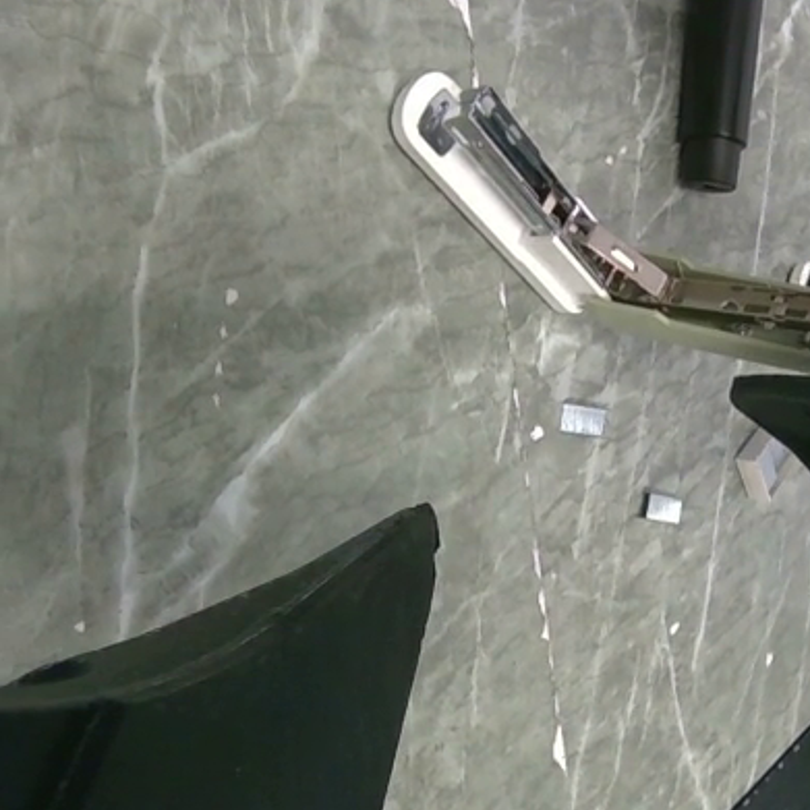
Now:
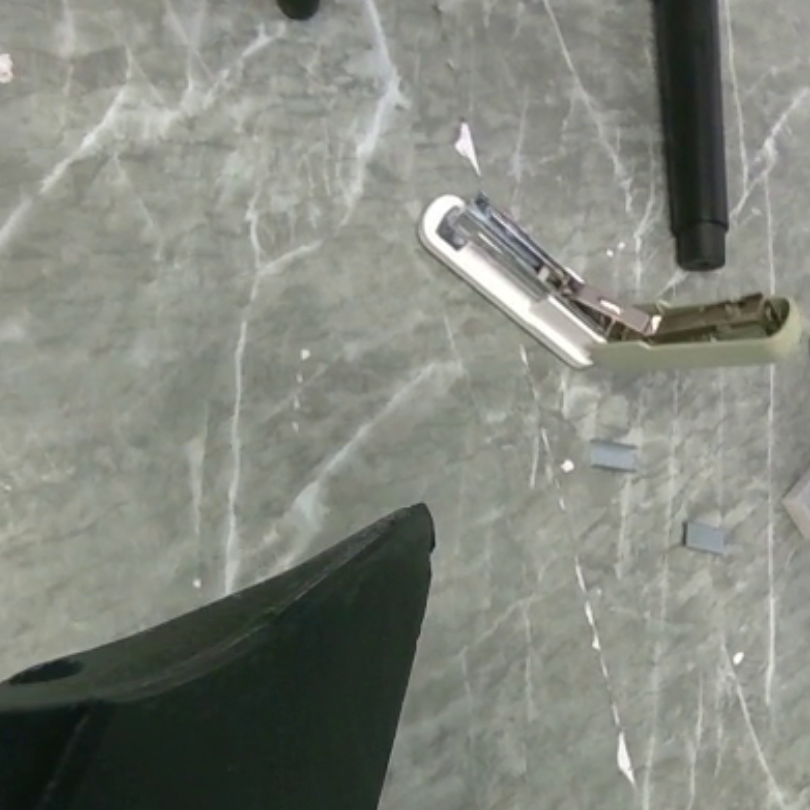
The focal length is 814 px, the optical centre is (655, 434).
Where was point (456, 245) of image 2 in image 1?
[440, 147]
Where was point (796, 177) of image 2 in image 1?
[805, 72]
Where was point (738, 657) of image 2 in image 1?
[674, 628]
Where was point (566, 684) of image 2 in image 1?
[512, 682]
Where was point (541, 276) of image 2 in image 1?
[546, 207]
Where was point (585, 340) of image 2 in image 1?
[582, 289]
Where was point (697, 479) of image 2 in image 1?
[662, 440]
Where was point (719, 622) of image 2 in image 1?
[663, 594]
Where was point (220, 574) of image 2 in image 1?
[113, 611]
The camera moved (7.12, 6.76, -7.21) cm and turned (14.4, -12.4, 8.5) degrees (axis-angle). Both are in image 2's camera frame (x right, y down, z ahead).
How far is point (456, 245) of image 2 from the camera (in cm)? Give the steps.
Same point in image 1: (440, 147)
Lens distortion: small
Without the rotation = (440, 147) rotated by (-14.4, 12.4, -8.5) degrees = (605, 387)
Shift in x = 605 - 456 = 149 px
Pixels from centre = 605 - 655 = -50 px
Depth = (focal length * move right - pixels from centre * move ahead) / shift = (814 * 7.12 - (-50) * (-7.21)) / 149 = (5795.68 - 360.5) / 149 = 5435.18 / 149 = 36.5 cm
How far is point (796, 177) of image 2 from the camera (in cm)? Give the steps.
Same point in image 1: (805, 72)
Lens distortion: small
Without the rotation = (805, 72) rotated by (-14.4, 12.4, -8.5) degrees = (937, 253)
Shift in x = 937 - 796 = 141 px
Pixels from centre = 937 - 655 = 282 px
Depth = (focal length * move right - pixels from centre * move ahead) / shift = (814 * 7.12 - 282 * (-7.21)) / 141 = (5795.68 - (-2033.22)) / 141 = 7828.9 / 141 = 55.5 cm
